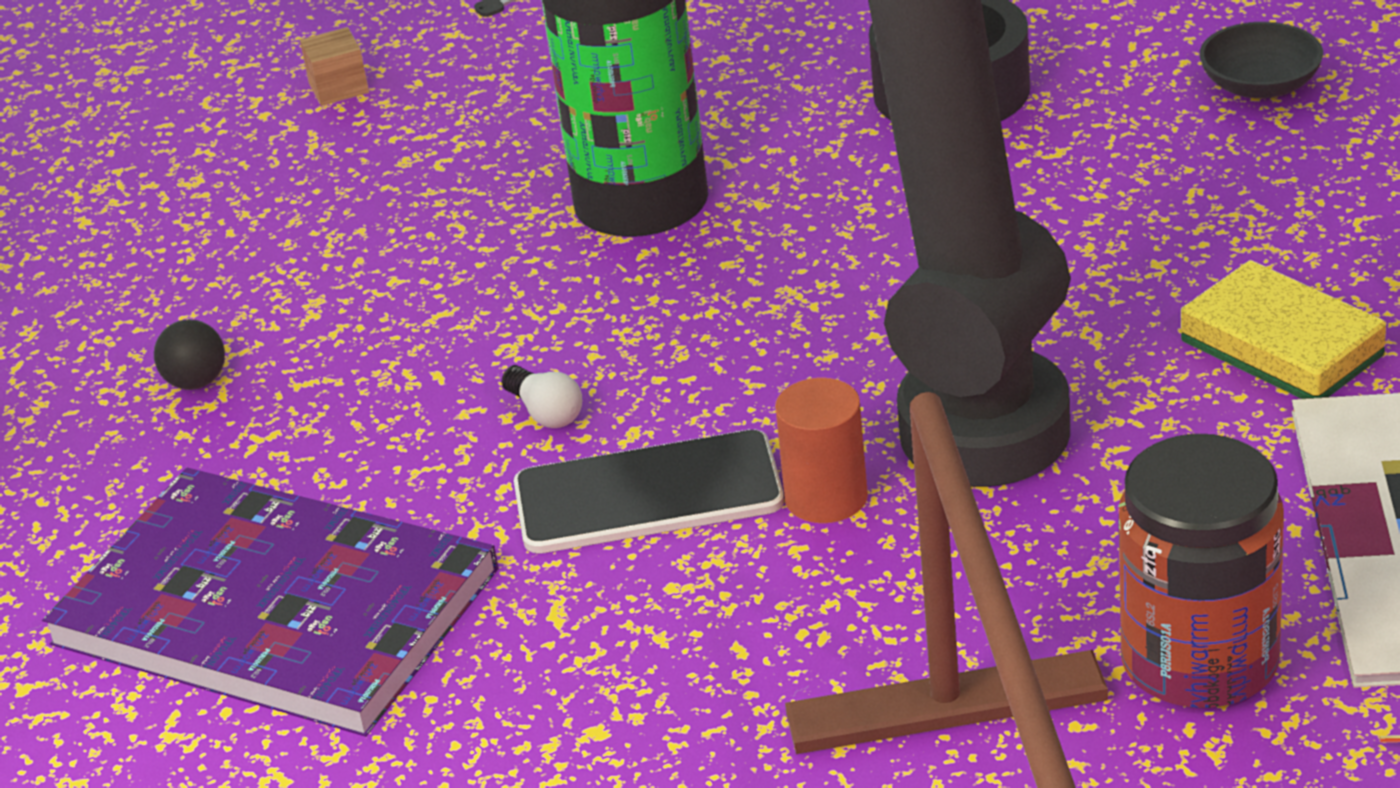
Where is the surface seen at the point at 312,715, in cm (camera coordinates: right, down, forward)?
(-20.2, 16.7, 150.3)

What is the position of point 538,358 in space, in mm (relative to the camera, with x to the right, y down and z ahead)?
(-97, -21, 1739)

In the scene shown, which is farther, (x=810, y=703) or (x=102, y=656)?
(x=102, y=656)

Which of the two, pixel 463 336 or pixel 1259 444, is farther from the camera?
pixel 463 336

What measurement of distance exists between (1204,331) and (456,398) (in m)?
0.441

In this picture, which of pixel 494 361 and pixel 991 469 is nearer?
pixel 991 469

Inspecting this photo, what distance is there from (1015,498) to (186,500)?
0.467 m

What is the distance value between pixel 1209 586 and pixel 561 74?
1.936 ft

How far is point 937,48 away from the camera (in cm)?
146.2

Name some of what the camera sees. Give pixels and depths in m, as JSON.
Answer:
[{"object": "bulb", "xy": [545, 395], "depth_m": 1.661}, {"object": "key", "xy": [491, 7], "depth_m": 2.080}]

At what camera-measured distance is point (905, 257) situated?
1784 millimetres

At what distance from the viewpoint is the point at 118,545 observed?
160.7 centimetres

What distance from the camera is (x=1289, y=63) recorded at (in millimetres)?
1908

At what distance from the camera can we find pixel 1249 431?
161.5 centimetres

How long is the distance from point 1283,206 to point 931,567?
0.505 m

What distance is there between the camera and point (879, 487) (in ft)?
5.279

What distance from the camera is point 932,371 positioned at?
1.570 m

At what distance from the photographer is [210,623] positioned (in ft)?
5.072
